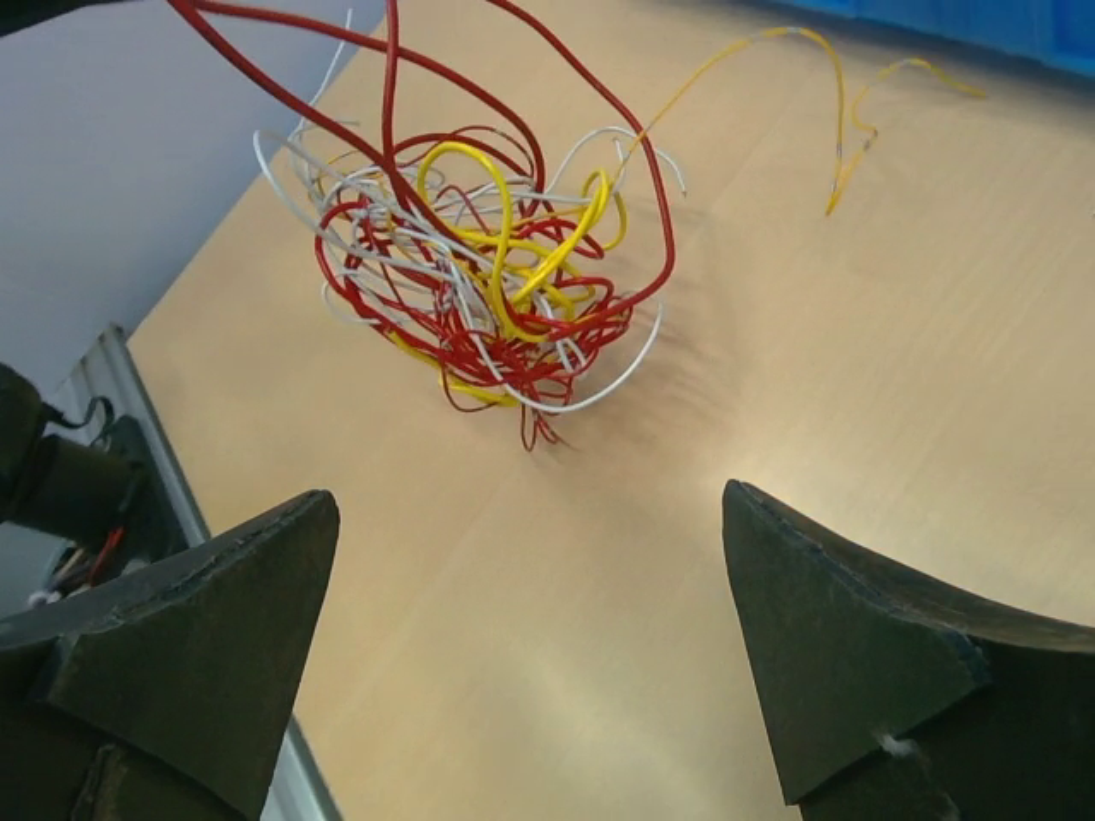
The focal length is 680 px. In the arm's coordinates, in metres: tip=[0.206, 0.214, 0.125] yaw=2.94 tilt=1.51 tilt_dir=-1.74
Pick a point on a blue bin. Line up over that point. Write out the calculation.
Blue bin: pixel (1051, 33)
Where the gripper would land: (703, 632)
Offset right in the picture ~ 0.157 m
Offset up in the picture ~ 0.147 m
Picture right, in the arm's axes = (cos(yaw), sin(yaw)) = (cos(2.94), sin(2.94)) = (-0.980, 0.200)
Picture up, in the arm's axes = (-sin(yaw), cos(yaw)) = (-0.200, -0.980)
Move = offset right * picture right + offset up * picture up = 0.157 * (-0.980, 0.200) + 0.147 * (-0.200, -0.980) = (-0.183, -0.113) m
New position = tip + move = (0.206, 0.214) + (-0.183, -0.113) = (0.023, 0.101) m
Distance to move = sqrt((-0.183)**2 + (-0.113)**2) = 0.215 m
Lined up before the move (within 0.02 m)? 0.215 >= 0.02, so no
